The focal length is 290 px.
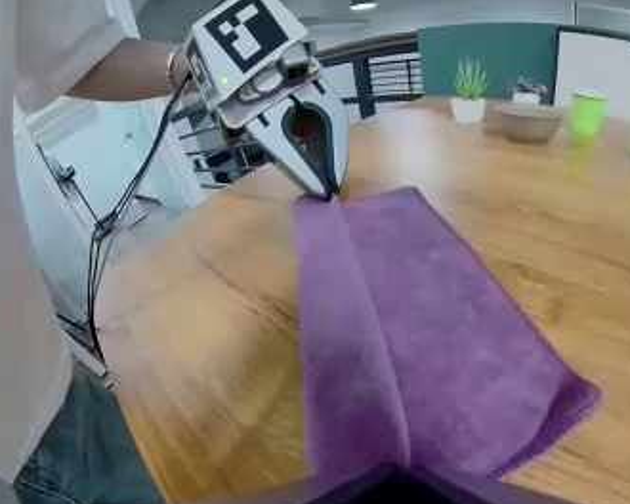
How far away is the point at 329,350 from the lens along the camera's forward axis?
165 mm

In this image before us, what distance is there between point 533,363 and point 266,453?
0.156 meters

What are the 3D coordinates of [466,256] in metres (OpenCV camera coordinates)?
(0.114, 0.000, 0.201)

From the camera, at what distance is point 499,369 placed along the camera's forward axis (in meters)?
0.120

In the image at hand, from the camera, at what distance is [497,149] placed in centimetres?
37.6

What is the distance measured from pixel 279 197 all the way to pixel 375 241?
214mm

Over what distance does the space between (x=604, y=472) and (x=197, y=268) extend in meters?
0.386

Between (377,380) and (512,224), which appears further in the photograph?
(512,224)

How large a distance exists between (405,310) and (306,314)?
0.225 ft

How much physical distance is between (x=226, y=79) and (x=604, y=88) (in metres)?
0.835

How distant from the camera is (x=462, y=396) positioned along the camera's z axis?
4.72 inches

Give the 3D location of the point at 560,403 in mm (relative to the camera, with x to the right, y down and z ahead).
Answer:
(122, 74, 96)

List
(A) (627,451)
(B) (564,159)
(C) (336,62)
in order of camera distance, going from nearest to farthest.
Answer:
(A) (627,451) < (B) (564,159) < (C) (336,62)

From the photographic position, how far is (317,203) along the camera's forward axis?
1.017 feet

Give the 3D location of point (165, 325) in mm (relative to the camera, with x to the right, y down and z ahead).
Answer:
(-145, 63, 271)

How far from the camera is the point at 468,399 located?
0.117 m

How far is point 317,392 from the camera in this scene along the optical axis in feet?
0.484

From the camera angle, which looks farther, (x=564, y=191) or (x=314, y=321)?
(x=564, y=191)

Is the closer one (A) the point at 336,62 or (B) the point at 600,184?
(B) the point at 600,184

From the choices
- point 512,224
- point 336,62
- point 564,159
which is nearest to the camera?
point 512,224

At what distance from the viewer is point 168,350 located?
0.782 ft

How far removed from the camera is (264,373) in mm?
180

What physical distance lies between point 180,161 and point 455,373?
3.037 m
